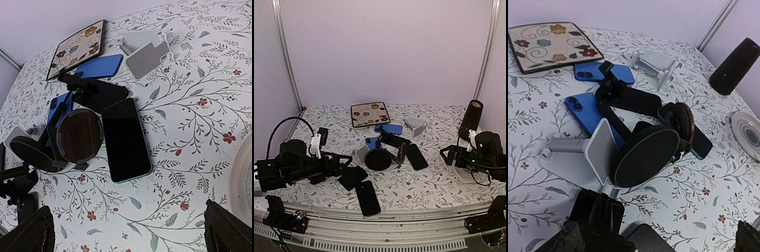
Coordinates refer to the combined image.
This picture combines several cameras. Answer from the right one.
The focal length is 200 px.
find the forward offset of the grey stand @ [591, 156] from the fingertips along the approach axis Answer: 0.120 metres
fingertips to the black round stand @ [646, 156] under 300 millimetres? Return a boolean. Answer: true
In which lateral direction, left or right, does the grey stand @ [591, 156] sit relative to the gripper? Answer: left
